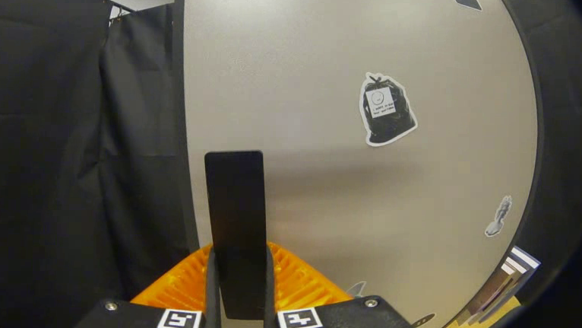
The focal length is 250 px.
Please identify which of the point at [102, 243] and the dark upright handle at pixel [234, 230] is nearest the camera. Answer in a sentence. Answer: Out of the point at [102, 243] and the dark upright handle at pixel [234, 230], closest to the camera is the dark upright handle at pixel [234, 230].
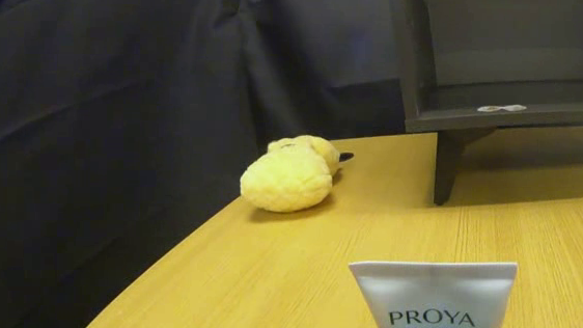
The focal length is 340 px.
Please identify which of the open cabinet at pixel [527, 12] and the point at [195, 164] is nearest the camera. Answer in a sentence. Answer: Out of the open cabinet at pixel [527, 12] and the point at [195, 164], closest to the camera is the open cabinet at pixel [527, 12].
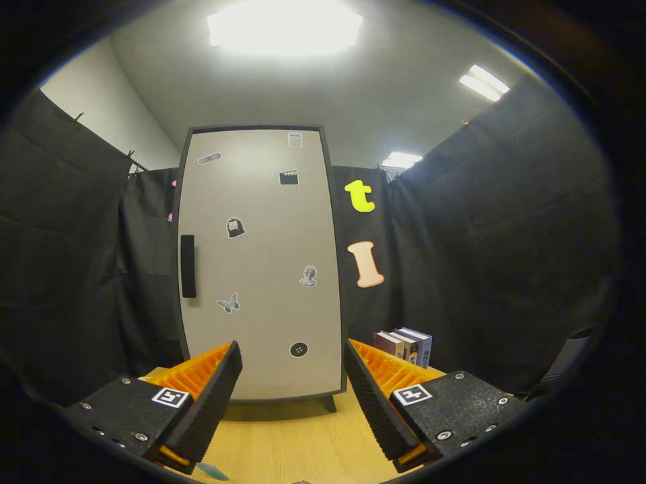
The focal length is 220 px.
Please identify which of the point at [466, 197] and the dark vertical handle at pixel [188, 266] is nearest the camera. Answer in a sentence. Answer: Out of the point at [466, 197] and the dark vertical handle at pixel [188, 266], closest to the camera is the dark vertical handle at pixel [188, 266].
